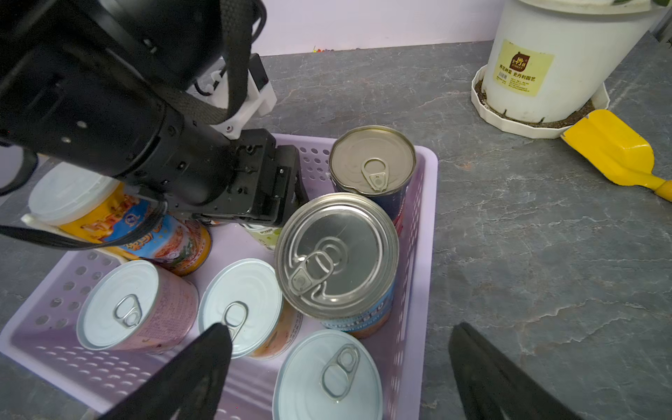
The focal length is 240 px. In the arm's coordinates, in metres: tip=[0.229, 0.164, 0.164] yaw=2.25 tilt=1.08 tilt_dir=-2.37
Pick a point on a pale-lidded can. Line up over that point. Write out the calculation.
Pale-lidded can: pixel (327, 378)
Going straight down, the gripper lands at: (359, 356)
Error right in the image ≈ -0.023 m
Error up in the image ≈ -0.012 m
Image right, in the arm's axes = (cos(yaw), sin(yaw)) = (cos(2.25), sin(2.25)) = (-0.628, 0.778)
Image up, in the arm's axes = (-sin(yaw), cos(yaw)) = (-0.778, -0.628)
Move = error right × image right + error up × image up = -0.023 × (-0.628, 0.778) + (-0.012) × (-0.778, -0.628) = (0.024, -0.010) m
New position = tip + move = (0.229, 0.164) + (0.024, -0.010) = (0.253, 0.154) m
Length of the move = √(0.024² + (-0.010)²) = 0.026 m
Lined up already (within 0.02 m)? 0.026 ≥ 0.02, so no
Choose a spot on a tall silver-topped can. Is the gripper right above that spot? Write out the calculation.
Tall silver-topped can: pixel (336, 254)
Going straight down, the gripper lands at: (359, 356)
Error right in the image ≈ -0.009 m
Error up in the image ≈ 0.053 m
Image right, in the arm's axes = (cos(yaw), sin(yaw)) = (cos(2.25), sin(2.25)) = (-0.628, 0.778)
Image up, in the arm's axes = (-sin(yaw), cos(yaw)) = (-0.778, -0.628)
Move = error right × image right + error up × image up = -0.009 × (-0.628, 0.778) + 0.053 × (-0.778, -0.628) = (-0.036, -0.040) m
New position = tip + move = (0.229, 0.164) + (-0.036, -0.040) = (0.193, 0.124) m
Length of the move = √((-0.036)² + (-0.040)²) = 0.054 m
Lined up (within 0.02 m)? 0.054 ≥ 0.02, so no
